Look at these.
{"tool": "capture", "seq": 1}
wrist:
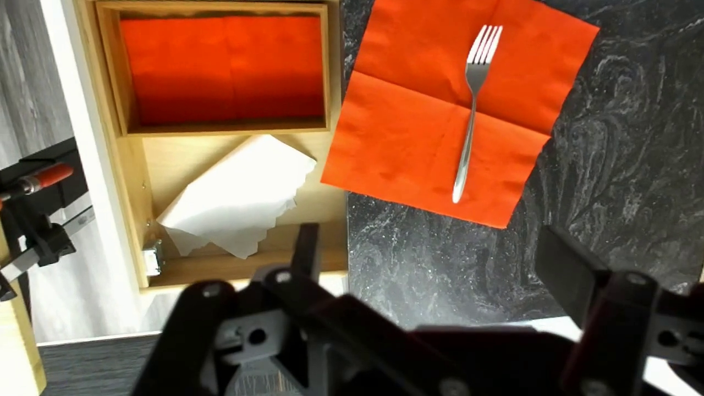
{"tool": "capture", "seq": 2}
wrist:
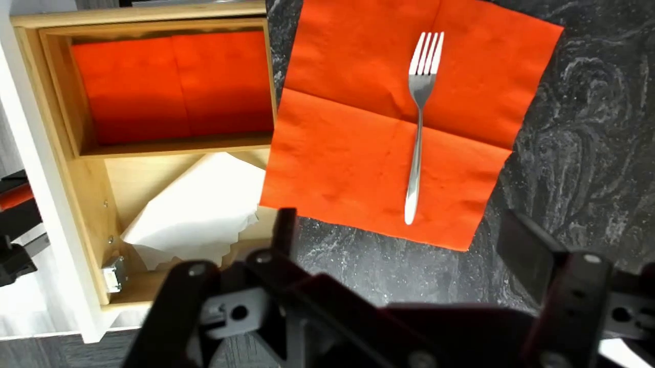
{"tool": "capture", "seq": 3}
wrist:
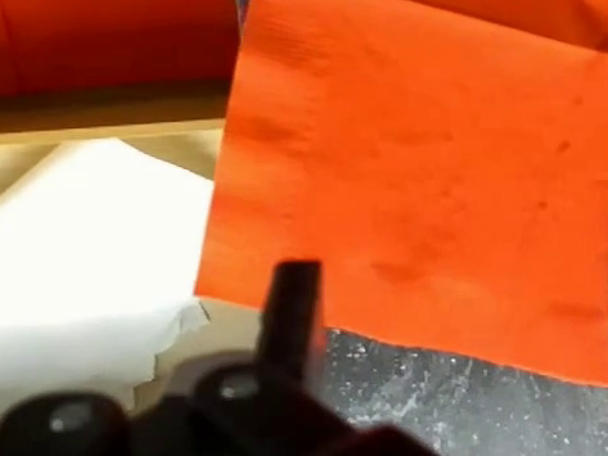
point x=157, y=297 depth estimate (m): 0.529
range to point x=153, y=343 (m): 0.542
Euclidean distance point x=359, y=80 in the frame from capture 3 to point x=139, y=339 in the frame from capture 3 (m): 0.268
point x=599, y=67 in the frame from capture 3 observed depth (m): 0.315
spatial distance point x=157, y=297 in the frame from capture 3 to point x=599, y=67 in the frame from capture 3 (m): 0.296
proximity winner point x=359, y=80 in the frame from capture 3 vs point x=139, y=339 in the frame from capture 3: point x=359, y=80 in the frame from capture 3
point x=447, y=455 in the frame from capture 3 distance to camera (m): 0.380
